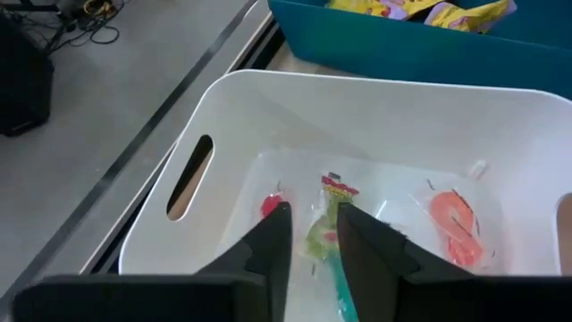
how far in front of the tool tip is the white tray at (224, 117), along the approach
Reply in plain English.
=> Along the tool axis, the white tray at (224, 117) sits beyond the tool tip by 94 mm.
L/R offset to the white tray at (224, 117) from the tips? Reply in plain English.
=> The lateral offset of the white tray at (224, 117) from the gripper fingertips is 53 mm to the left.
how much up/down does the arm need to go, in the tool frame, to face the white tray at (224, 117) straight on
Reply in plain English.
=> For the arm to point straight at the white tray at (224, 117), its up/down shift in the gripper's own frame is 19 mm up.
